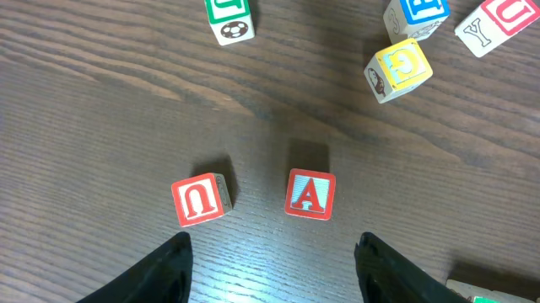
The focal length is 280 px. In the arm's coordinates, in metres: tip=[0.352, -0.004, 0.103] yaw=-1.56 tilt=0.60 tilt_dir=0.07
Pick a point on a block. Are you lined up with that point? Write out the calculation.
Block: pixel (501, 17)
Spot straight below the gripper: (275, 217)
Offset right in the picture: about 0.153 m
Offset up in the picture: about 0.138 m
Picture right, in the arm's axes = (cos(yaw), sin(yaw)) = (cos(-1.56), sin(-1.56)) = (0.011, -1.000)
Picture up, in the arm's axes = (-sin(yaw), cos(yaw)) = (1.000, 0.011)
Move = offset right * picture right + offset up * picture up = 0.153 * (0.011, -1.000) + 0.138 * (1.000, 0.011) = (0.140, -0.151) m
Goal = tip + move = (0.352, -0.004) + (0.140, -0.151) = (0.492, -0.155) m
Length of the move = sqrt(0.140^2 + (-0.151)^2) = 0.206 m
Lined up (within 0.02 m)? 0.206 >= 0.02, so no
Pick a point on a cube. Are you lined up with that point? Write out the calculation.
Cube: pixel (398, 71)
Spot straight below the gripper: (275, 217)
Offset right in the picture: about 0.082 m
Offset up in the picture: about 0.101 m
Picture right, in the arm's axes = (cos(yaw), sin(yaw)) = (cos(-1.56), sin(-1.56)) = (0.011, -1.000)
Picture up, in the arm's axes = (-sin(yaw), cos(yaw)) = (1.000, 0.011)
Move = offset right * picture right + offset up * picture up = 0.082 * (0.011, -1.000) + 0.101 * (1.000, 0.011) = (0.102, -0.081) m
Goal = tip + move = (0.352, -0.004) + (0.102, -0.081) = (0.454, -0.085) m
Length of the move = sqrt(0.102^2 + (-0.081)^2) = 0.130 m
Lined up (within 0.02 m)? 0.130 >= 0.02, so no
